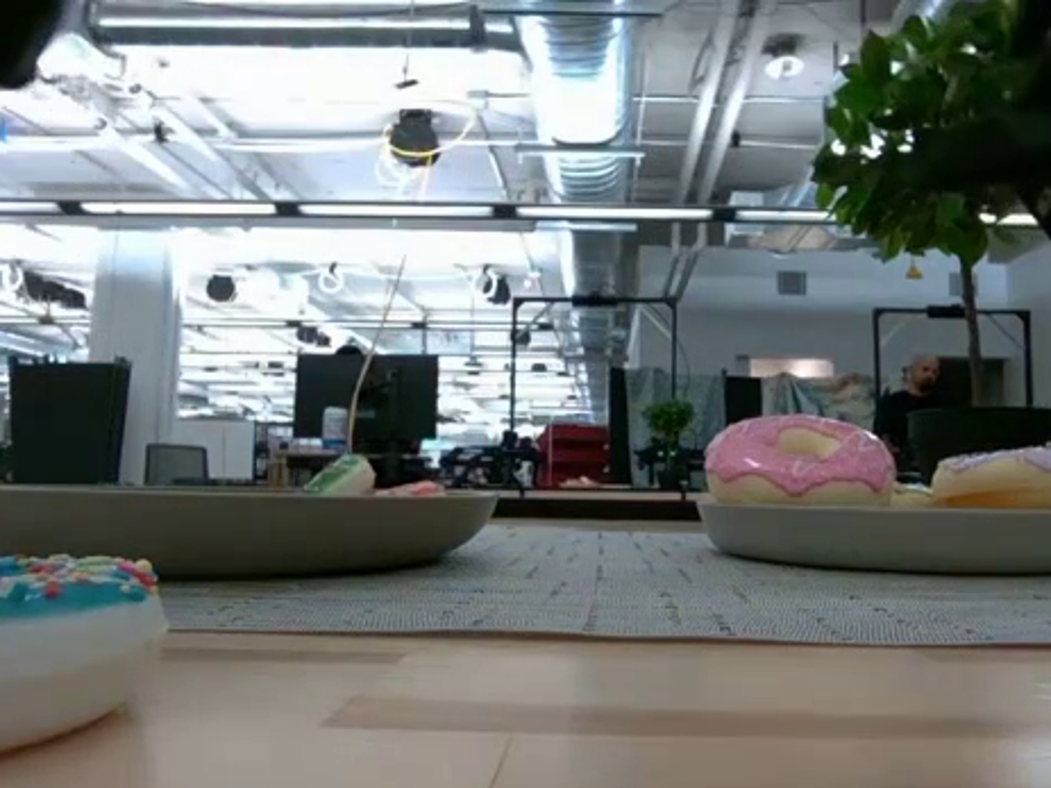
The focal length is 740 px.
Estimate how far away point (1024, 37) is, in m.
0.42
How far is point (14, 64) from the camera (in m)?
0.28
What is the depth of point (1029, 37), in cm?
41.4
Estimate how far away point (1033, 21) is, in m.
0.41
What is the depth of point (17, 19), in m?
0.27
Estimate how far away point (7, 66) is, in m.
0.28
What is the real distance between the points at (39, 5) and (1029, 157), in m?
0.43
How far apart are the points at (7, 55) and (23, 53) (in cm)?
0.6
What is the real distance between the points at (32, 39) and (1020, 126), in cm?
43.0
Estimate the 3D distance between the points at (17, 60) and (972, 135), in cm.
42.2
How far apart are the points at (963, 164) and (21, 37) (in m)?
0.41
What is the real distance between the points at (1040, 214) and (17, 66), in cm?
52.0
